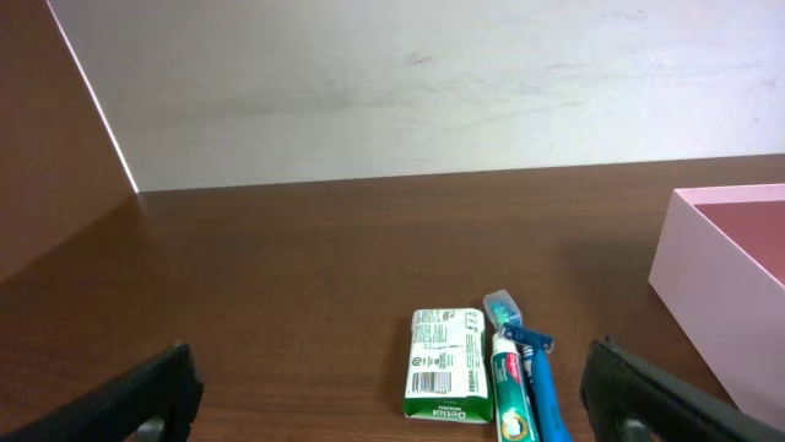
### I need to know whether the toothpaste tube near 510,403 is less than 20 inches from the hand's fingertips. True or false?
true

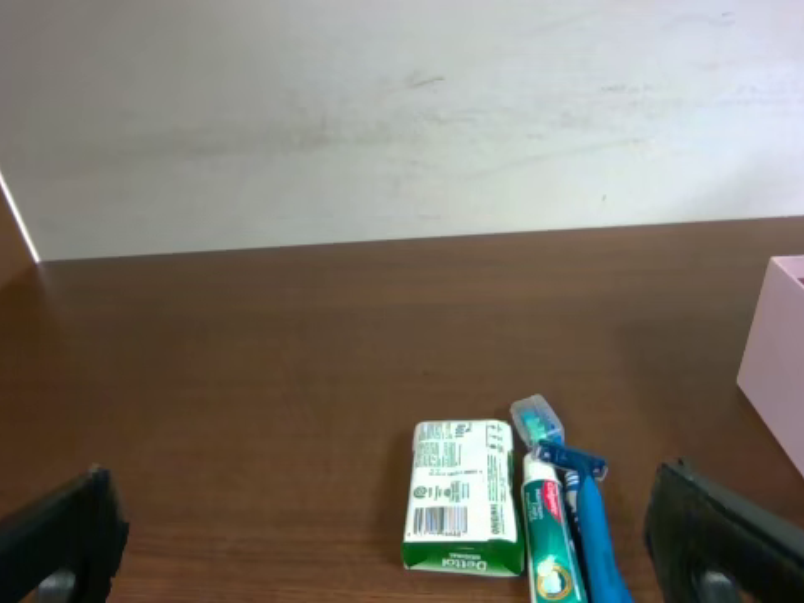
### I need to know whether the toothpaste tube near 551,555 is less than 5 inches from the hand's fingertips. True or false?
false

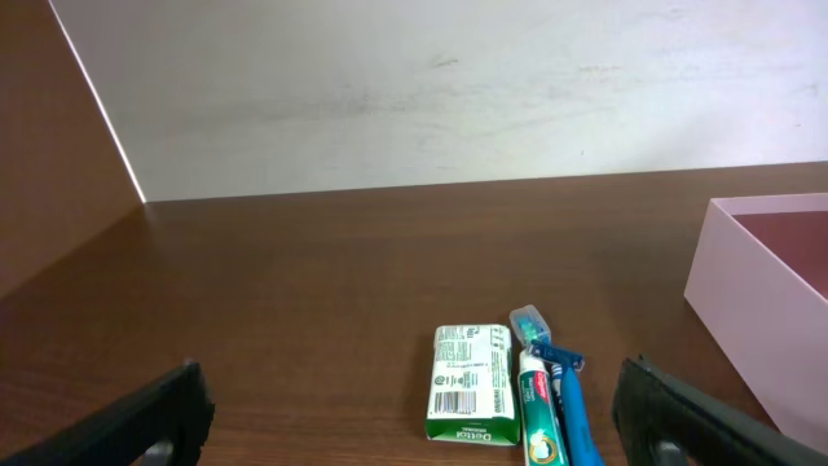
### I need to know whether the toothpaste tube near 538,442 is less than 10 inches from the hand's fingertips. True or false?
true

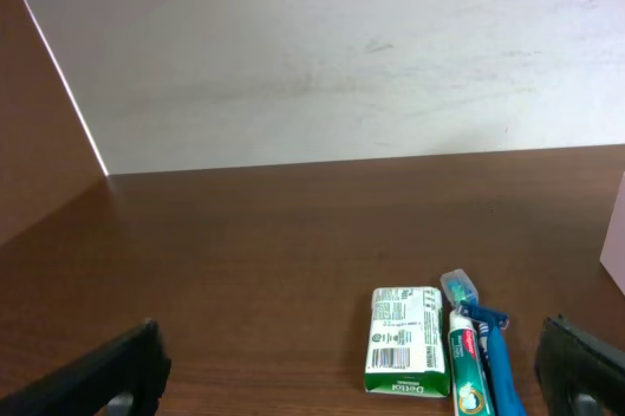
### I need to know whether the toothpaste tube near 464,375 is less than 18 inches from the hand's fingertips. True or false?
true

